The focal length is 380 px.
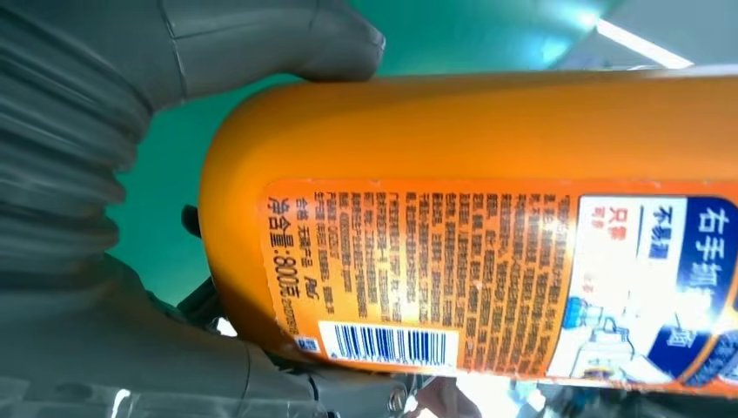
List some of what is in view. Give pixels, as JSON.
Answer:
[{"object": "barcode", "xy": [386, 342]}]

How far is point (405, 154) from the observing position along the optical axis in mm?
80

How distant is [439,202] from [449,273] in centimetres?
1.6

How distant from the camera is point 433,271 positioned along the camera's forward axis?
0.083 metres

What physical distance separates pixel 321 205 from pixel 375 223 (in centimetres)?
1.3

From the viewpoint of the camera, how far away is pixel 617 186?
0.239 ft

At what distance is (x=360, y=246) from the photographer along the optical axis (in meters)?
0.084

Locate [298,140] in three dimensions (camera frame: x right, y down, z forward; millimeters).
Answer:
(-16, -17, 85)

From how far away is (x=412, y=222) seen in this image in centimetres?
8.0

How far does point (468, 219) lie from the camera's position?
78mm

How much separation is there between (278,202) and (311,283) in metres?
0.021

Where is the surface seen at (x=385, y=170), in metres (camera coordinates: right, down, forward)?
(0.004, -0.009, 0.080)

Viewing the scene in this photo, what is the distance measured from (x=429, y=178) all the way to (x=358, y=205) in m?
0.016

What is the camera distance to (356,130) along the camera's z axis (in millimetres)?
84

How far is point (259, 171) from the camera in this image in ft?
0.277
